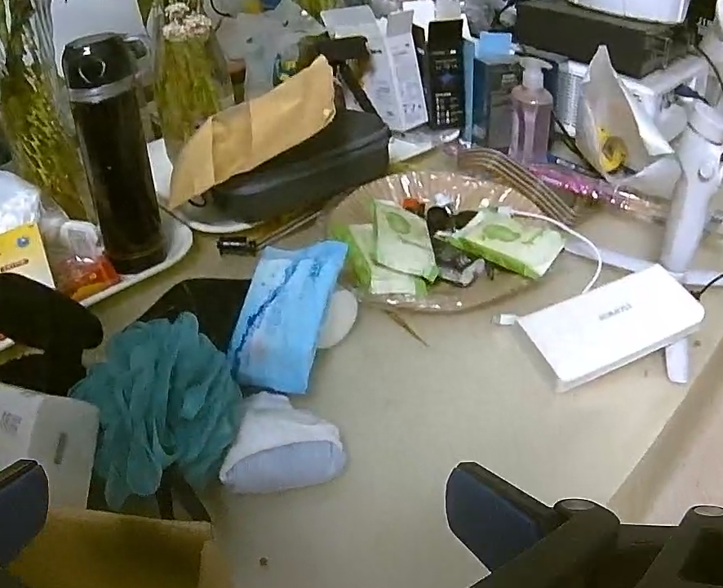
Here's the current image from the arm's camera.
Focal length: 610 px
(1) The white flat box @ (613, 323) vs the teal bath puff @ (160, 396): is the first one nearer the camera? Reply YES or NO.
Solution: NO
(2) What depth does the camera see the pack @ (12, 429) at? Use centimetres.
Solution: Measured from the camera, the pack @ (12, 429) is 29 centimetres away.
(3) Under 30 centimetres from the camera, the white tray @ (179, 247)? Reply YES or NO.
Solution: NO
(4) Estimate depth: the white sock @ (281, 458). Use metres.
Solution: From where the picture was taken, the white sock @ (281, 458) is about 0.37 metres away.
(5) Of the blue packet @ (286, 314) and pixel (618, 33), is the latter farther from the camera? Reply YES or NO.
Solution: YES
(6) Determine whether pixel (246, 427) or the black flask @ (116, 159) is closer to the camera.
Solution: Between pixel (246, 427) and the black flask @ (116, 159), the one that comes first in depth is pixel (246, 427).
